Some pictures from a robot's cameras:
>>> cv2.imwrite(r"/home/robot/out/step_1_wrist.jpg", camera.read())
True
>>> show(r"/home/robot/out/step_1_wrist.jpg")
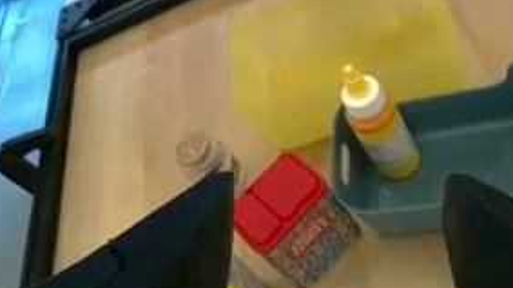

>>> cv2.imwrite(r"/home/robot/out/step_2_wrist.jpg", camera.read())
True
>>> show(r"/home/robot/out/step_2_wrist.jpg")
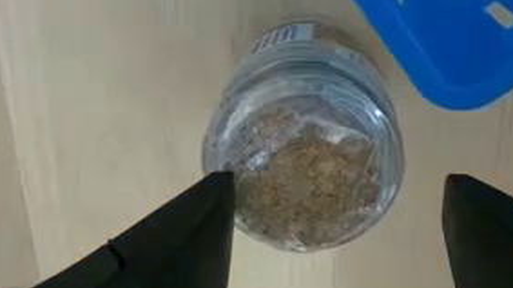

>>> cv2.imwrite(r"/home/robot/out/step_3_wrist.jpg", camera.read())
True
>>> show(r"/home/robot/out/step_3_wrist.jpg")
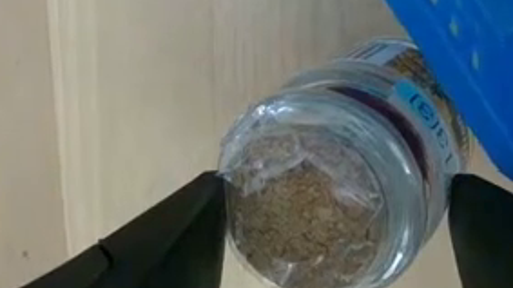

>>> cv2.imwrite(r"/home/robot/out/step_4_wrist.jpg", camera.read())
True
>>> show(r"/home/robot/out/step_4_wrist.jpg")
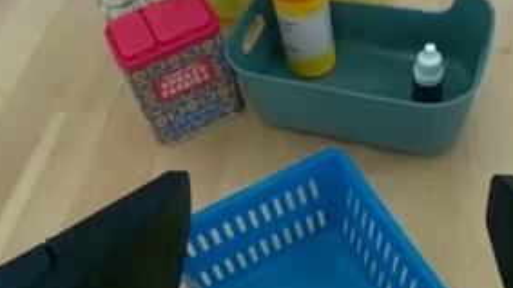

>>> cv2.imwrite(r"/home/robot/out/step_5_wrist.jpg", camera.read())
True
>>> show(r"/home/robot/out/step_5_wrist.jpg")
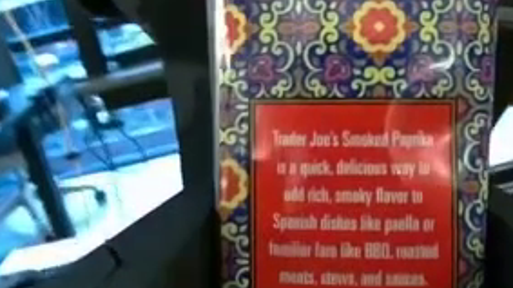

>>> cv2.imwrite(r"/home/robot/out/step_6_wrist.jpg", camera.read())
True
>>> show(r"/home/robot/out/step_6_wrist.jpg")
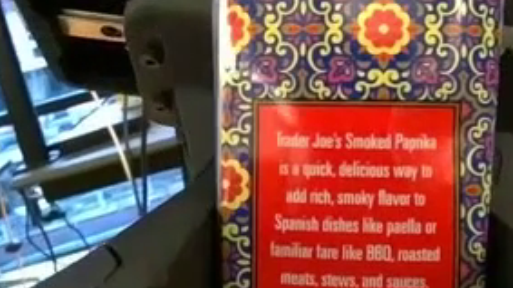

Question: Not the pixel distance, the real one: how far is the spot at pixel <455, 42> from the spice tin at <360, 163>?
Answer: 0.9 in

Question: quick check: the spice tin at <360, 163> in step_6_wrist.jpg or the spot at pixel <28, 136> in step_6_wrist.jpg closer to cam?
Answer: The spice tin at <360, 163> in step_6_wrist.jpg is nearer.

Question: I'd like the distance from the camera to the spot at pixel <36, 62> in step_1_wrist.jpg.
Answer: It's 97.6 in away.

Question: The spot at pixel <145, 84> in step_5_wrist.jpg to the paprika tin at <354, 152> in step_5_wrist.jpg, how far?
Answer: I get 40.7 in.

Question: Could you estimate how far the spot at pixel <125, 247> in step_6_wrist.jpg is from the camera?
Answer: That's 3.0 in.

